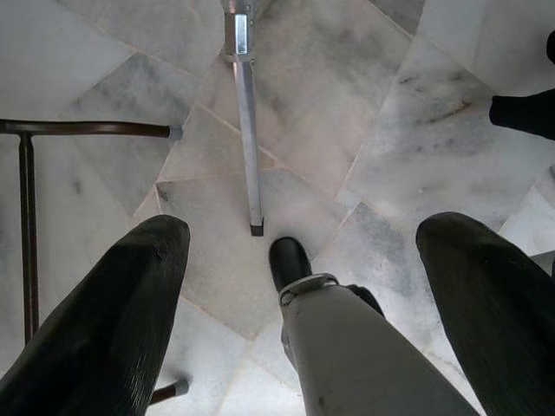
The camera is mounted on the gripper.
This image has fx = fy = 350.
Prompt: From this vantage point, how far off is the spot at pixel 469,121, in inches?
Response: ~24.4 inches

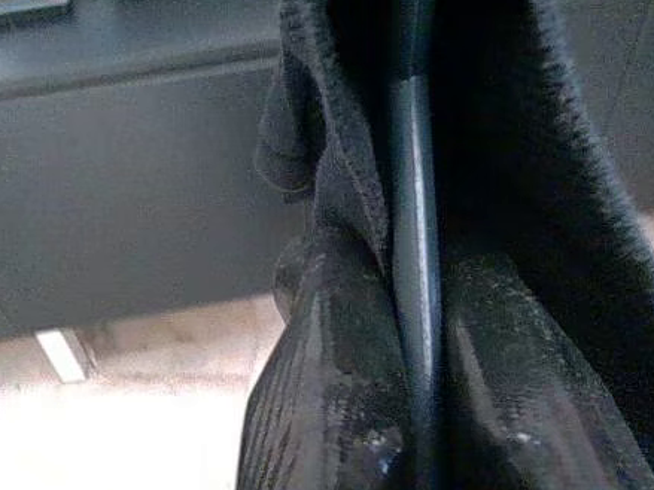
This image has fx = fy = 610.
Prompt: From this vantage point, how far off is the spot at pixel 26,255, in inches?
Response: ~24.9 inches

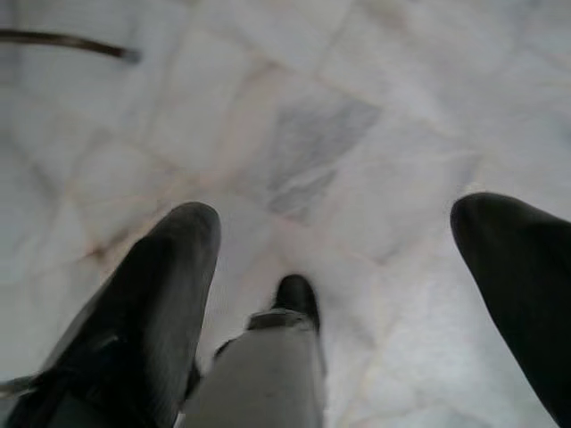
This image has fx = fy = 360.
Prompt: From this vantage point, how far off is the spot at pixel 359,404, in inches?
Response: ~23.1 inches

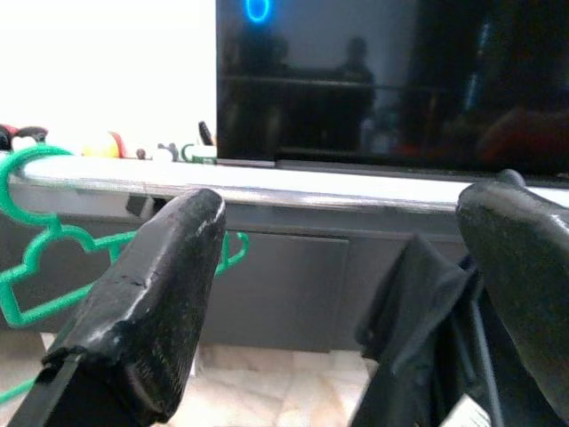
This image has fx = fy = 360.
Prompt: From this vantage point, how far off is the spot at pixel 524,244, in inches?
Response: ~2.9 inches

